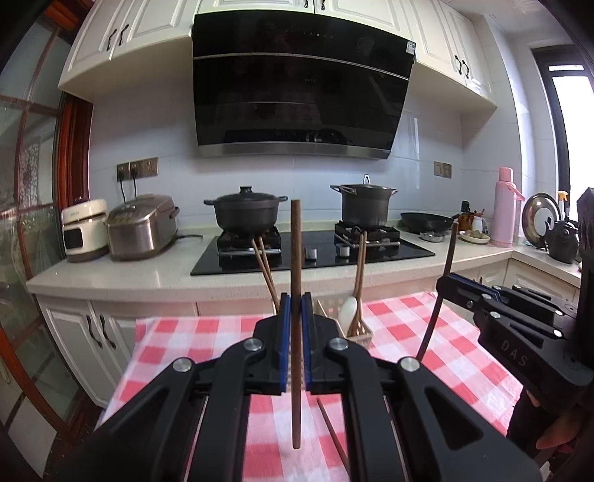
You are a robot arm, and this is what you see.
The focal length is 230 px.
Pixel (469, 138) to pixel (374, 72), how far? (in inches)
37.8 inches
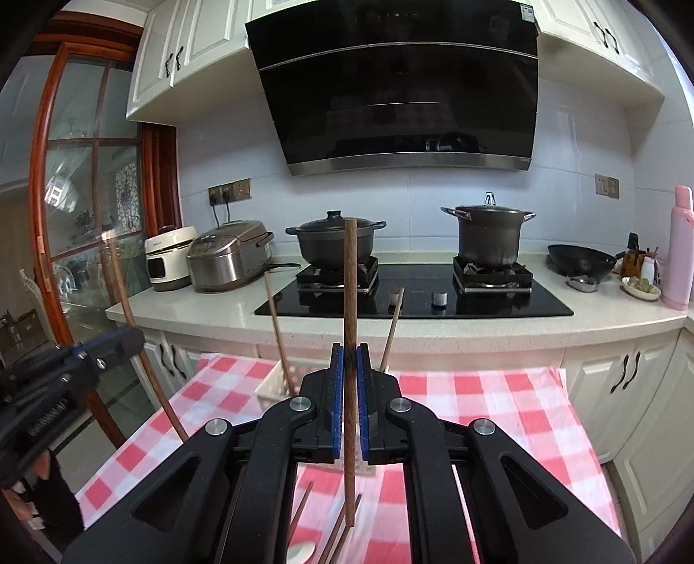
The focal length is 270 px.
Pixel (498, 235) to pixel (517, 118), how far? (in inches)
17.6 inches
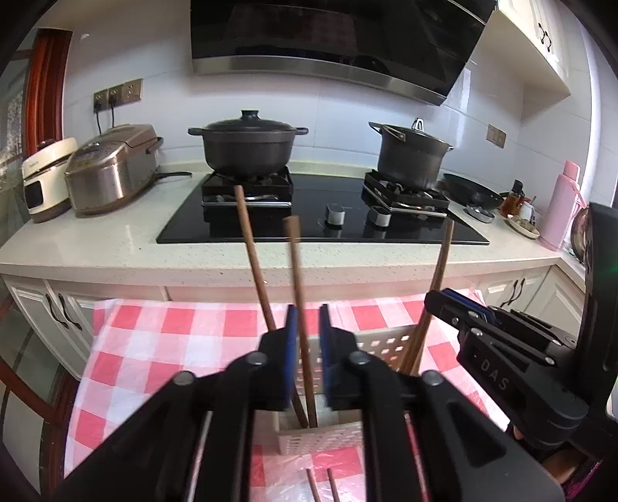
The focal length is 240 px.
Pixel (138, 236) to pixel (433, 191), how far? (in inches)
30.2 inches
